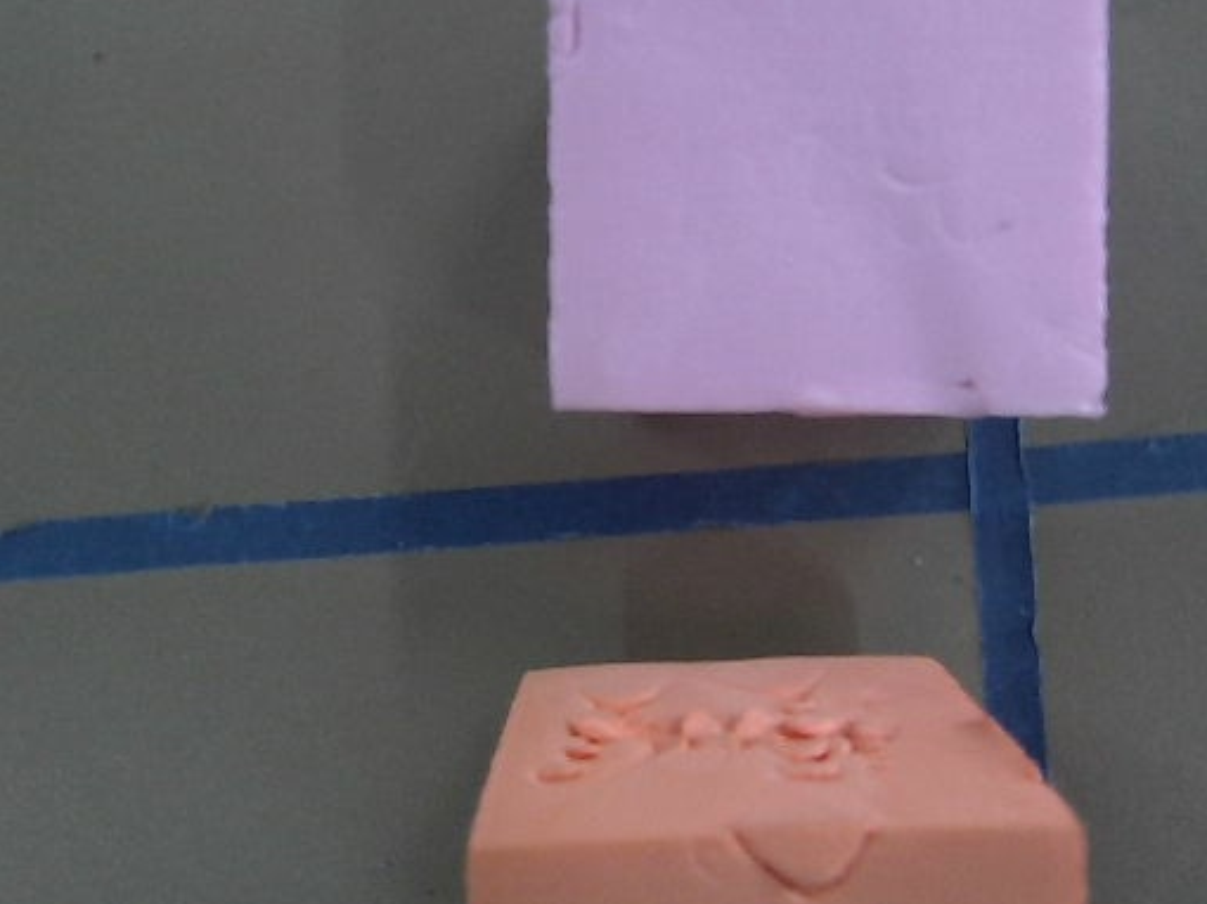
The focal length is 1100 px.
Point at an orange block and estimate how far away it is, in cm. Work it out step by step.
Pixel: (775, 798)
Edges: (481, 797), (1061, 797)
Size in pixels = 1061 - 481 = 580 px
Actual size ≈ 6.0 cm
Depth = focal length · actual size / size in pixels = 1100 · 6.0 / 580 = 11.4 cm
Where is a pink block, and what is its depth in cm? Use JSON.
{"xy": [827, 147], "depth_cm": 12.2}
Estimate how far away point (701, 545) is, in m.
0.18
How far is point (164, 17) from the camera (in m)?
0.18
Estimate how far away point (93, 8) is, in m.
0.18
